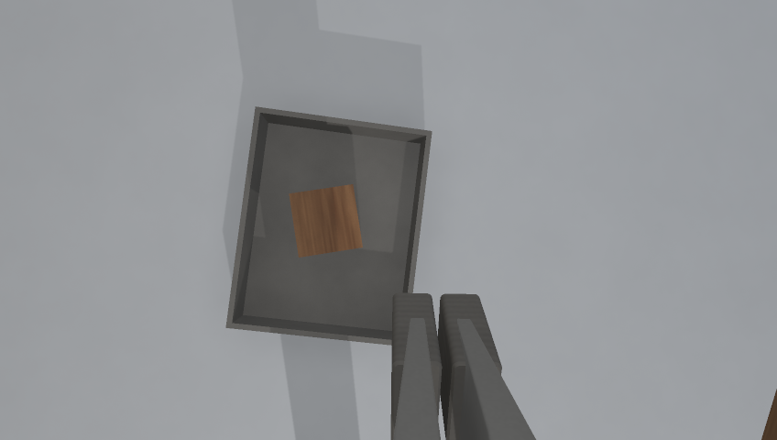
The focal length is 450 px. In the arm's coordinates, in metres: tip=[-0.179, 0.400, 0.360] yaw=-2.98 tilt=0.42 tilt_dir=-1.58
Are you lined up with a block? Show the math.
Block: at (325, 220)
Going straight down, the gripper lands at: (376, 257)
Gap right in the picture ≈ -0.042 m
Gap up in the picture ≈ 0.031 m
Picture right, in the arm's axes = (cos(yaw), sin(yaw)) = (cos(-2.98), sin(-2.98)) = (-0.987, -0.161)
Picture up, in the arm's axes = (-sin(yaw), cos(yaw)) = (0.161, -0.987)
Move = gap right · picture right + gap up · picture up = -0.042 · (-0.987, -0.161) + 0.031 · (0.161, -0.987) = (0.046, -0.024) m
Goal = tip + move = (-0.179, 0.400) + (0.046, -0.024) = (-0.133, 0.376) m
Length of the move = √(0.046² + (-0.024)²) = 0.052 m
Lined up (within 0.02 m)? 0.052 ≥ 0.02, so no
